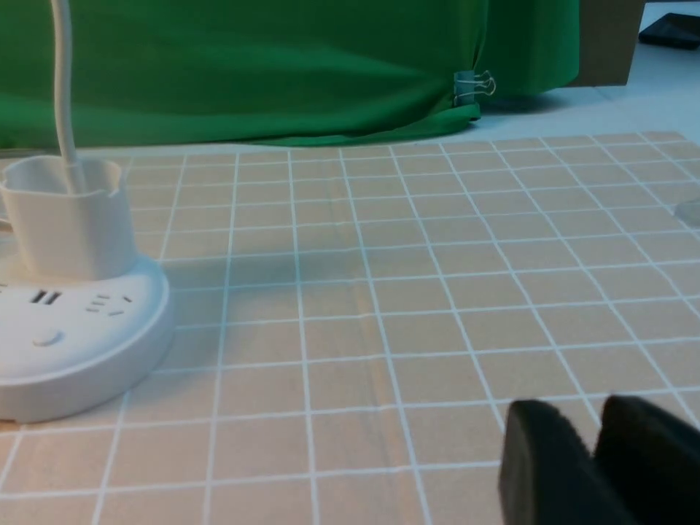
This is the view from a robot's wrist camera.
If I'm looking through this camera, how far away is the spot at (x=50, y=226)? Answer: About 36.6 cm.
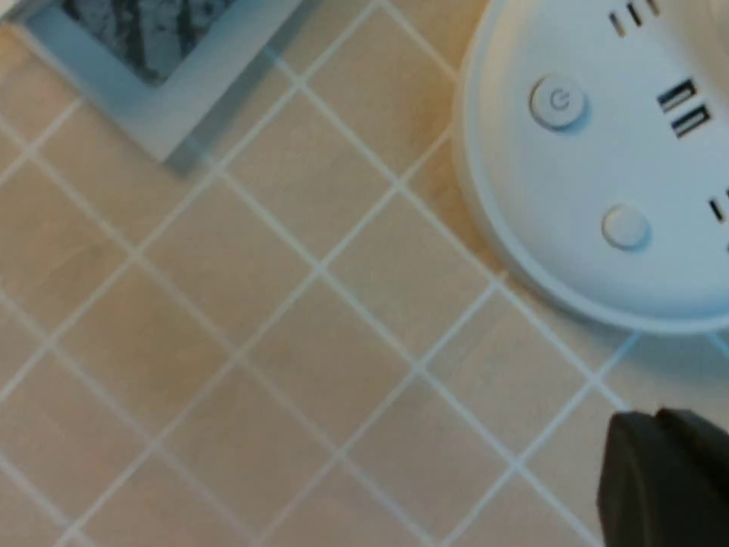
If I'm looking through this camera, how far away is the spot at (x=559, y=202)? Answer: About 20.8 cm.
